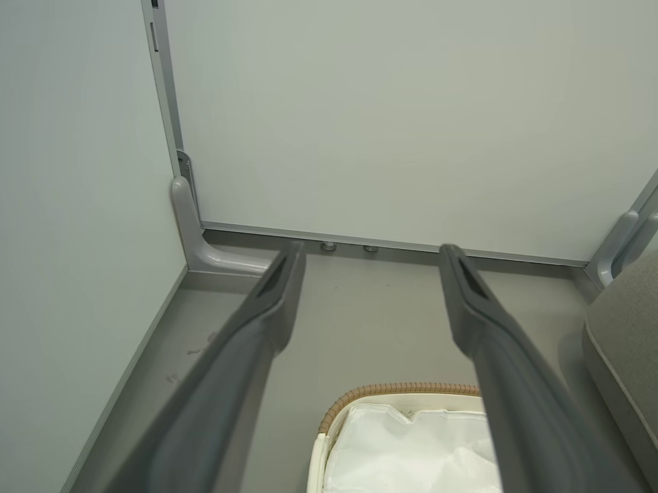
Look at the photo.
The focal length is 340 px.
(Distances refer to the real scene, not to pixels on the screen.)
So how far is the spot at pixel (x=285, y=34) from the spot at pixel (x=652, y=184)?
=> 80.6 cm
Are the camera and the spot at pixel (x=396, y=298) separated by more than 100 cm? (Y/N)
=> N
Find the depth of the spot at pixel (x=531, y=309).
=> 74.0 cm
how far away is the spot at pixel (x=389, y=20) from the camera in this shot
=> 49.0 cm
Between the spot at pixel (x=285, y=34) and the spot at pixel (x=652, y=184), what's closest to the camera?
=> the spot at pixel (x=285, y=34)
